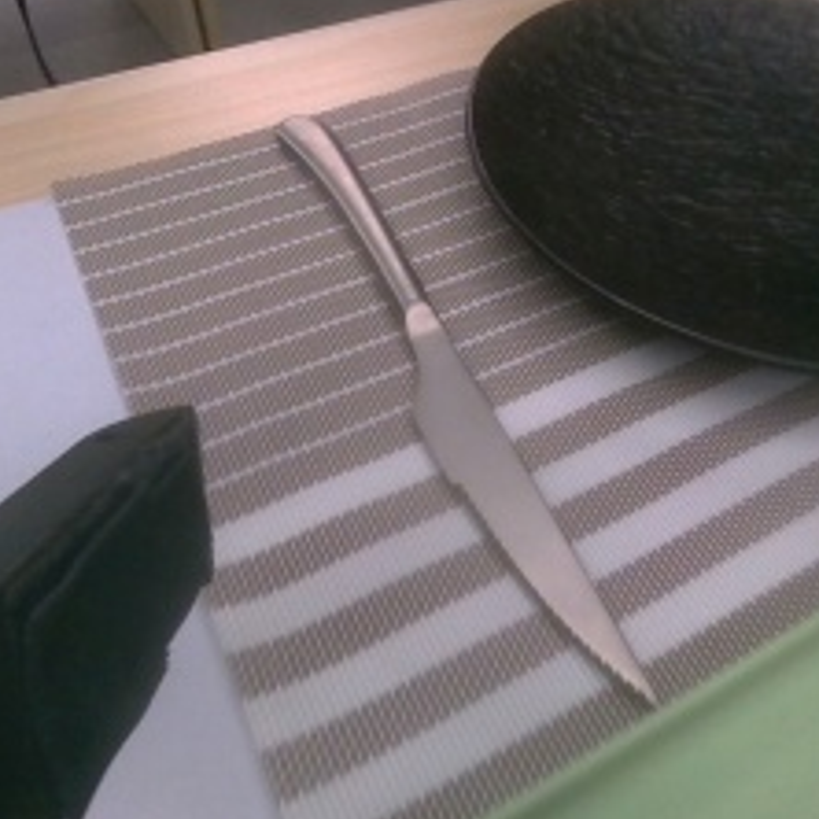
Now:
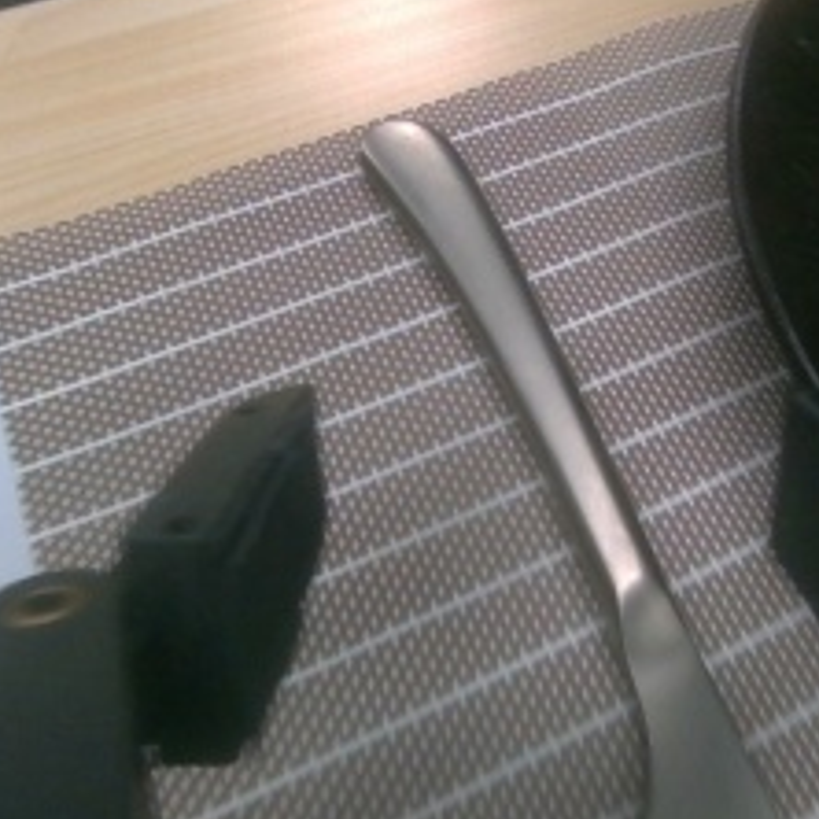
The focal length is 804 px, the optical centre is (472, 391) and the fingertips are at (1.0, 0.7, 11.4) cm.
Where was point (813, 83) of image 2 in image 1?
[520, 83]
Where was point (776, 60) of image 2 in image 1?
[497, 71]
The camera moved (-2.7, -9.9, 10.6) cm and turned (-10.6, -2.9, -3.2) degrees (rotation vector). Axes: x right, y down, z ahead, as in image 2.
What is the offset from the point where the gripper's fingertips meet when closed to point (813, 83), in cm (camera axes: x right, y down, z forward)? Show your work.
Match in image 1: (520, 83)
Lens distortion: small
Without the rotation = (520, 83) rotated by (10.6, 2.9, 3.2) degrees = (591, -100)
Parallax in x = 591 − 813 = -222 px
Pixels from centre = 591 − 472 = 119 px
Depth = (focal length × move right − pixels from centre × move ahead) / parallax = (804 × (-2.7) − 119 × 10.6) / (-222) = (-2170.8 − 1261.4) / (-222) = -3432.2 / (-222) = 15.5 cm
Right of the camera = (x − centre x) × depth / focal length = (813 − 472) × 15.5 / 804 = 6.6 cm
Down from the camera = (y − centre y) × depth / focal length = (83 − 391) × 15.5 / 804 = -5.9 cm
Offset = (right, down, depth) − fingertips = (6.6, -5.9, 15.5) − (1.0, 0.7, 11.4) = (5.6, -6.6, 4.1) cm
Between the fingers? no
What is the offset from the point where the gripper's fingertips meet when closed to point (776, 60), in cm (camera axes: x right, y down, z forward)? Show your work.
Match in image 1: (497, 71)
Lens distortion: small
Without the rotation = (497, 71) rotated by (10.6, 2.9, 3.2) degrees = (567, -115)
Parallax in x = 567 − 776 = -209 px
Pixels from centre = 567 − 472 = 95 px
Depth = (focal length × move right − pixels from centre × move ahead) / parallax = (804 × (-2.7) − 95 × 10.6) / (-209) = (-2170.8 − 1007) / (-209) = -3177.8 / (-209) = 15.2 cm
Right of the camera = (x − centre x) × depth / focal length = (776 − 472) × 15.2 / 804 = 5.7 cm
Down from the camera = (y − centre y) × depth / focal length = (60 − 391) × 15.2 / 804 = -6.3 cm
Offset = (right, down, depth) − fingertips = (5.7, -6.3, 15.2) − (1.0, 0.7, 11.4) = (4.7, -7.0, 3.8) cm
Between the fingers? no
